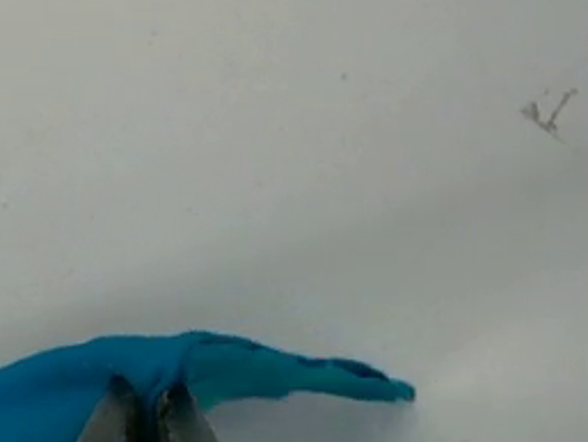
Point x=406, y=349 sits 56.2 centimeters from the camera.
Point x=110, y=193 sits 61.7 centimeters from the camera.
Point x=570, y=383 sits 54.5 centimeters from the camera.
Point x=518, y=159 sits 59.1 centimeters from the camera.
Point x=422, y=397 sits 55.2 centimeters from the camera.
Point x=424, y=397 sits 55.2 centimeters from the camera.
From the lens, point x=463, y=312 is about 56.5 centimeters away.
